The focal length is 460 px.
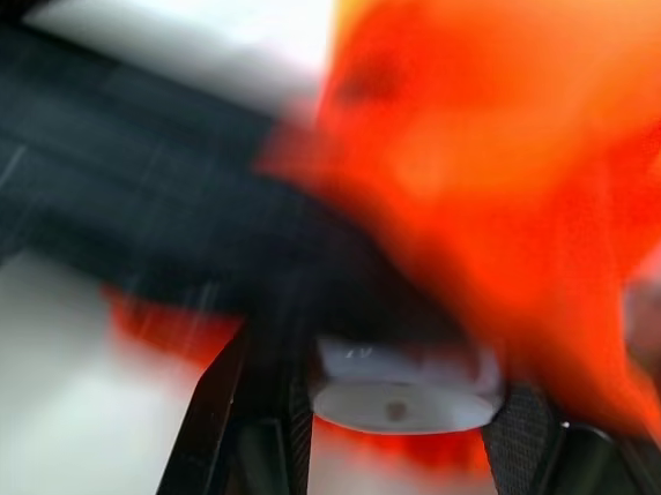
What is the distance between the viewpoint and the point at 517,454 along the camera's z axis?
0.07 metres

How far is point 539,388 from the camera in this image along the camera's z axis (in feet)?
0.21

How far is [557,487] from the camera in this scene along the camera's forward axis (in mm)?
61

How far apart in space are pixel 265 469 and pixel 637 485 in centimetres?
4.7

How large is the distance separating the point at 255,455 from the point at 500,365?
0.04m

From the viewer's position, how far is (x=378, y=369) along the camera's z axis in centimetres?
6.9

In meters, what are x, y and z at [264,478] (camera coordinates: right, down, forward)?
(-0.009, 0.032, 0.063)

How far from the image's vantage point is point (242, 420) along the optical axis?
2.35 inches

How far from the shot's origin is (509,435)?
73 mm

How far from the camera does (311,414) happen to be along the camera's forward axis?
3.11 inches

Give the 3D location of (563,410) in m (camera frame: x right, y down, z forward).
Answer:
(0.031, 0.022, 0.059)

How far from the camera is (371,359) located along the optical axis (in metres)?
0.07

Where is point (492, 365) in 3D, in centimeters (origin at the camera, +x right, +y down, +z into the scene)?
(2.5, 1.8, 6.9)

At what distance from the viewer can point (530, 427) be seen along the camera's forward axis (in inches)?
2.54
